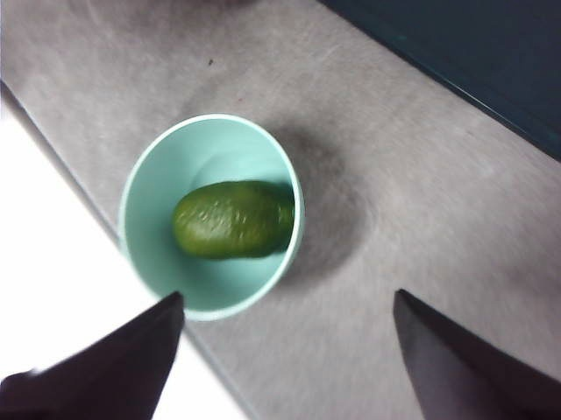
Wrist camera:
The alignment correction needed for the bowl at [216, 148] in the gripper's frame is 4.8 centimeters left and 1.4 centimeters up.
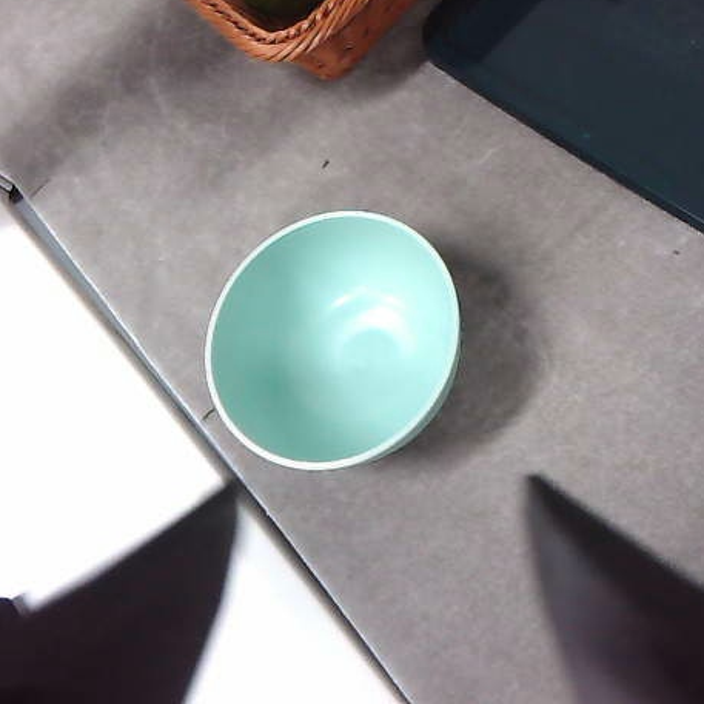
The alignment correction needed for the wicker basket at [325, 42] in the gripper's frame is 2.9 centimeters left and 8.2 centimeters up.
